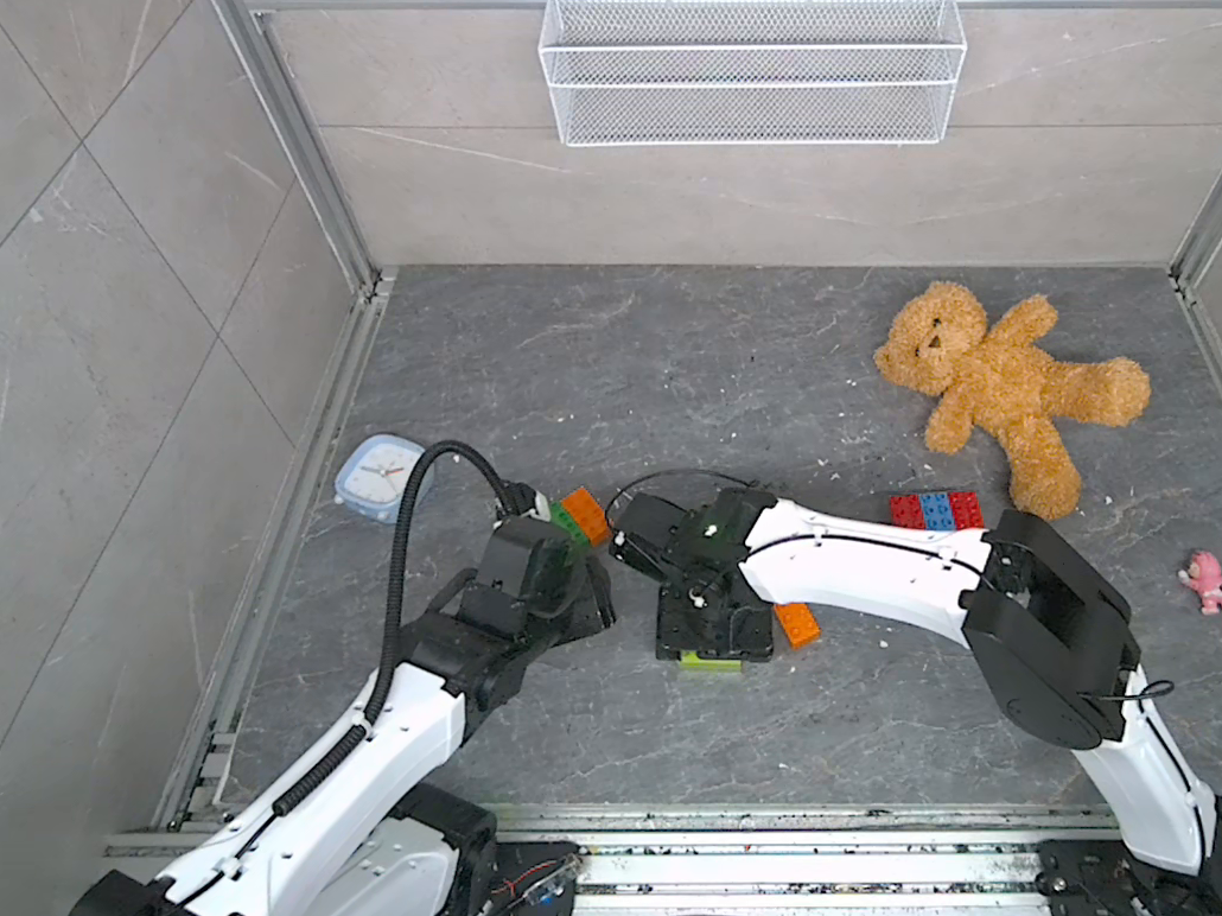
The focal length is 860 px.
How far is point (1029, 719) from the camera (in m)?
0.54
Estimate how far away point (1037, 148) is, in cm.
111.2
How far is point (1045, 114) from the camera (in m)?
1.07
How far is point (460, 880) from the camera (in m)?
0.65
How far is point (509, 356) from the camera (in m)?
1.14
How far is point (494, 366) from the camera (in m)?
1.13
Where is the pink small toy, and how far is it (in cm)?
(1202, 571), 91.6 cm
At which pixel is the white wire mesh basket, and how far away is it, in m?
(870, 75), 0.900 m
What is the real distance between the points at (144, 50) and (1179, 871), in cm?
111.8
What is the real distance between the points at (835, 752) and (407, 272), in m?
0.85
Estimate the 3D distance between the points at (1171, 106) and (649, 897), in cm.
103.8
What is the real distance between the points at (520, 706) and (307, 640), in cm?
24.1
